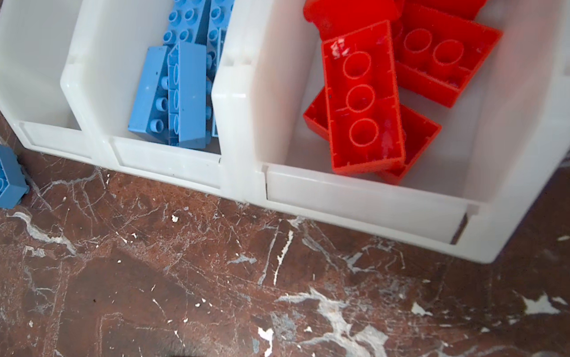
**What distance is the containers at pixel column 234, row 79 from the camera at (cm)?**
14.4 cm

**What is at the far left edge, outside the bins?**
It is a blue toy building brick.

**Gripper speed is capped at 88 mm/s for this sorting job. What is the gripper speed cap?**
The gripper speed is capped at 88 mm/s.

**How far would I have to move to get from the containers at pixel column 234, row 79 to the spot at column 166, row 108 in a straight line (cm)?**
10.3 cm

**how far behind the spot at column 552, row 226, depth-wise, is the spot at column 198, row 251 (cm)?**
4.4 cm

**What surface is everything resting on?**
Everything rests on a reddish-brown, marble-like surface with pale veins and specks.

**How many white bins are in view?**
There are three white bins in view.

